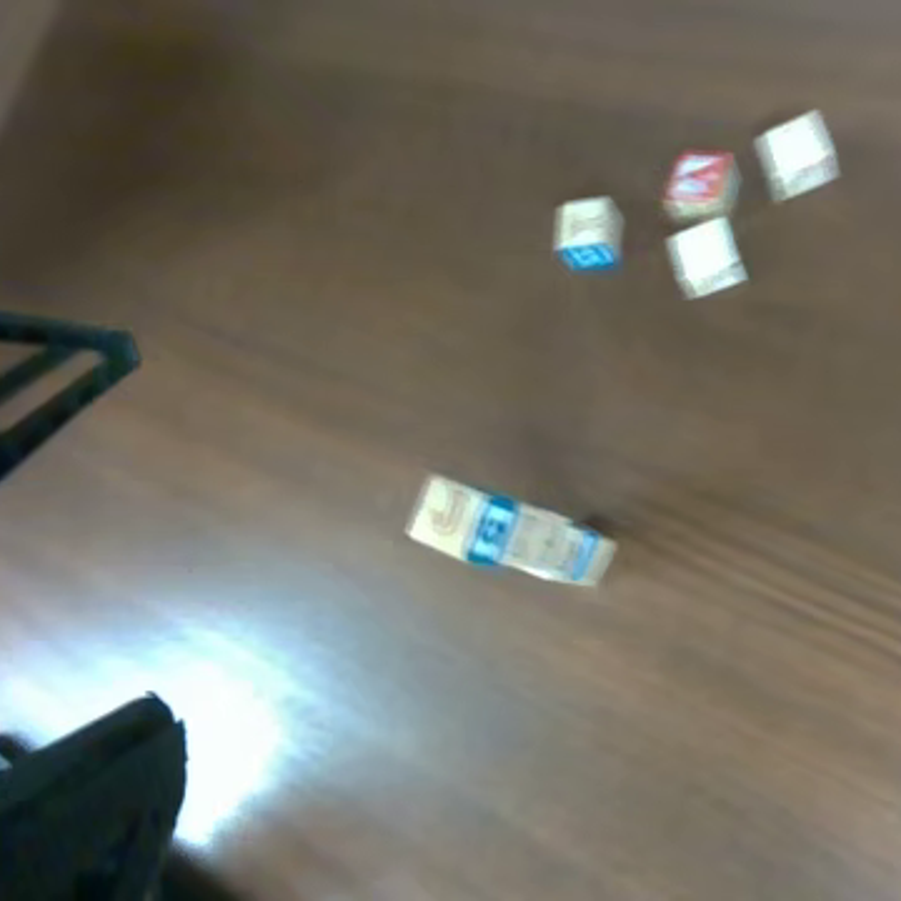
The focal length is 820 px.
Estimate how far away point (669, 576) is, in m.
0.46
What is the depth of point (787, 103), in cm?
50.0
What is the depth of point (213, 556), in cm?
58.5
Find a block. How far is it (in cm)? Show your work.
Position in the image: (792, 146)
Endpoints: (764, 169), (831, 142)
Size in pixels = √((831 − 764)² + (169 − 142)²) = 72 px
Real size ≈ 3.9 cm
Distance from the camera = focal length × real size / size in pixels = 820 × 3.9 / 72 = 44.4 cm
